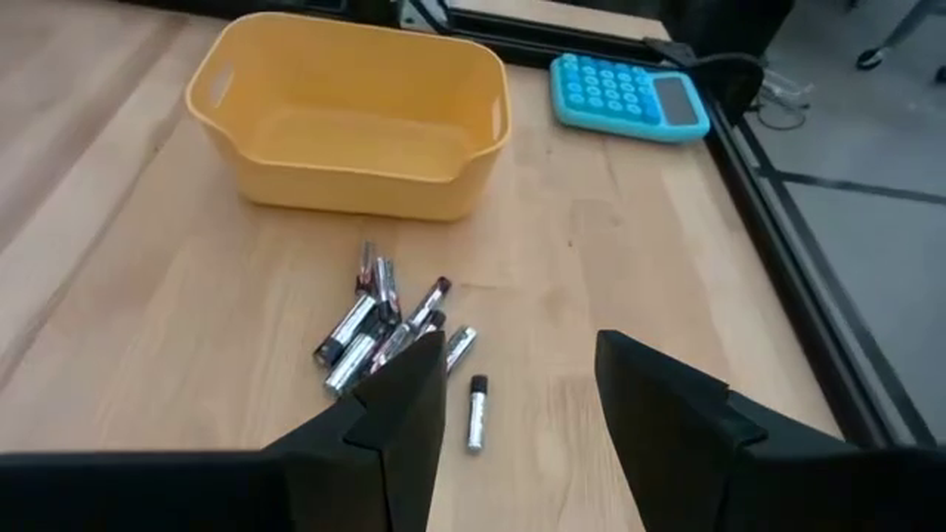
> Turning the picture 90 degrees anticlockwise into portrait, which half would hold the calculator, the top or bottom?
top
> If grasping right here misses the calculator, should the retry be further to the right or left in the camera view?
right
